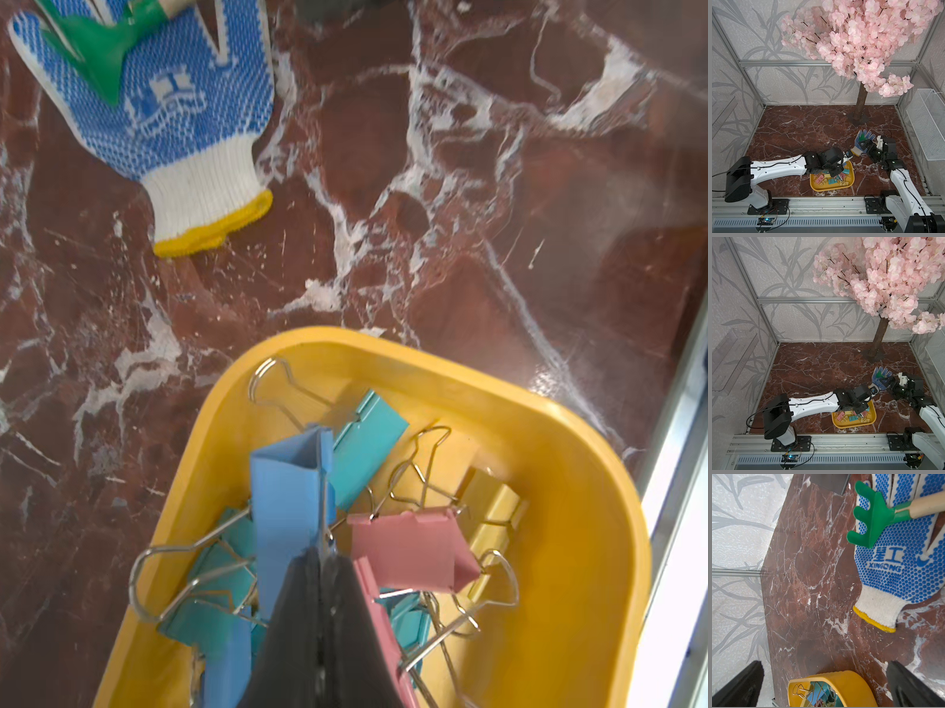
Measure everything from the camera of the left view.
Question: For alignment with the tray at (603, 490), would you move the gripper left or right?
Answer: Right.

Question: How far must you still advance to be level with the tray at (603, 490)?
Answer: 4.5 cm.

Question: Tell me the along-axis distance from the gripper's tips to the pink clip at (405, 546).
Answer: 4.0 cm.

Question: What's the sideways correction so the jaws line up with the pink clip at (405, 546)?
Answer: Right: 3.2 cm.

